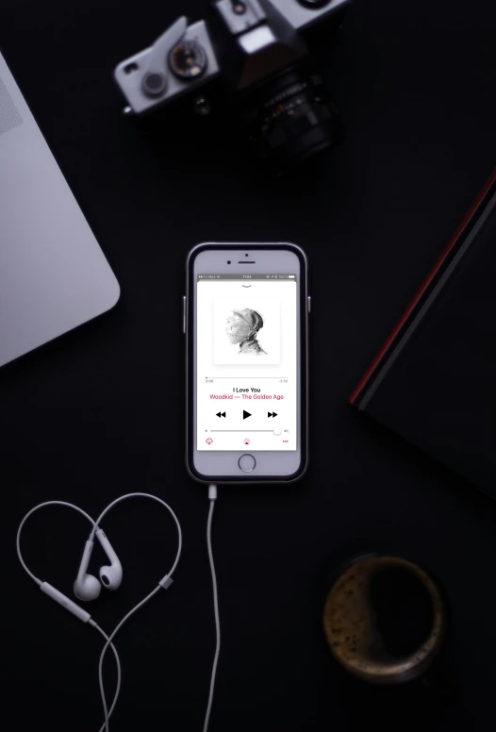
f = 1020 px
### Can the hand, opened 3 cm, get around the camera lens?
no

### Please work out how wide the black phone case is.
roughly 7.2 cm

### Any idea how wide the white smartphone is?
roughly 7.1 cm

### How far does the camera sit from the white earbud at (112, 568)?
roughly 59.5 cm

